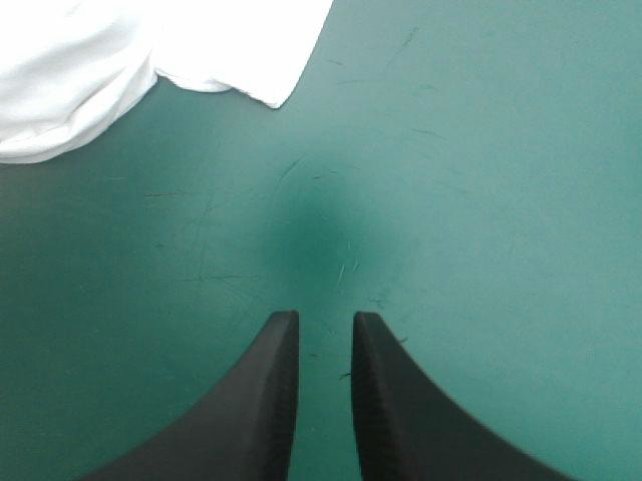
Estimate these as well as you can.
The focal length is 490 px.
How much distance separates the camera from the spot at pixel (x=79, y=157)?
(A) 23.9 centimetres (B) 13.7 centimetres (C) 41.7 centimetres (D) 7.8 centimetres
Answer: (A) 23.9 centimetres
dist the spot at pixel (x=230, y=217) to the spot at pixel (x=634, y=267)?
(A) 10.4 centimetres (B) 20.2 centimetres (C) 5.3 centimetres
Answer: (B) 20.2 centimetres
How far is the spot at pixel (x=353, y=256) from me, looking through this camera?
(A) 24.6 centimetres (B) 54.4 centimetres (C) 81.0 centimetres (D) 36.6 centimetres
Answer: (A) 24.6 centimetres
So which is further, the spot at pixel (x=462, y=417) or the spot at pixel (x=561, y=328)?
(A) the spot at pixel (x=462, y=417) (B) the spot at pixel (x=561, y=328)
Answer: (B) the spot at pixel (x=561, y=328)
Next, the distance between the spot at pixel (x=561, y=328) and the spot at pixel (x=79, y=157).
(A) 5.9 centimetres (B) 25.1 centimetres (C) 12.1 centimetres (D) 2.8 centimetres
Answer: (B) 25.1 centimetres
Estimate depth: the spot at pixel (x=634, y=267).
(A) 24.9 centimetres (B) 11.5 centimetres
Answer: (A) 24.9 centimetres
